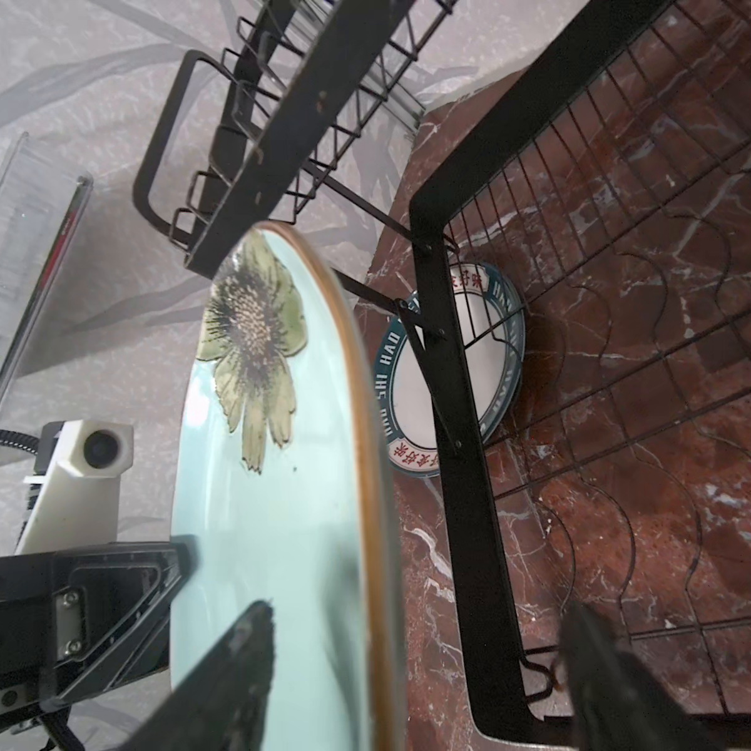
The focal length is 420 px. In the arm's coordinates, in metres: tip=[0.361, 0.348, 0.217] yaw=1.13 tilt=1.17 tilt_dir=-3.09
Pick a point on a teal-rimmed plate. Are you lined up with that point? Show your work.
Teal-rimmed plate: pixel (492, 363)
Going straight down, the gripper lands at: (715, 620)
Gap right in the image ≈ -0.112 m
Gap up in the image ≈ 0.181 m
Image right, in the arm's axes = (cos(yaw), sin(yaw)) = (cos(1.13), sin(1.13)) = (0.427, 0.904)
Image up, in the arm's axes = (-sin(yaw), cos(yaw)) = (-0.904, 0.427)
Move = gap right · image right + gap up · image up = -0.112 · (0.427, 0.904) + 0.181 · (-0.904, 0.427) = (-0.211, -0.024) m
Goal = tip + move = (0.361, 0.348) + (-0.211, -0.024) = (0.150, 0.324) m
Distance to move = √((-0.211)² + (-0.024)²) = 0.212 m
Lined up (within 0.02 m)? 0.212 ≥ 0.02, so no
